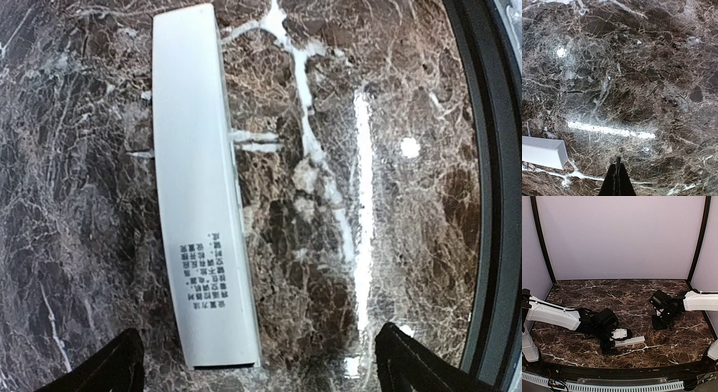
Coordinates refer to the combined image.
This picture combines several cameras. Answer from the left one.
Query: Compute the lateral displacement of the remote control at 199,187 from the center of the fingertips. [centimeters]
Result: left by 2.2
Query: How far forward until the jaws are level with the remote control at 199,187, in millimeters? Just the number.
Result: 27
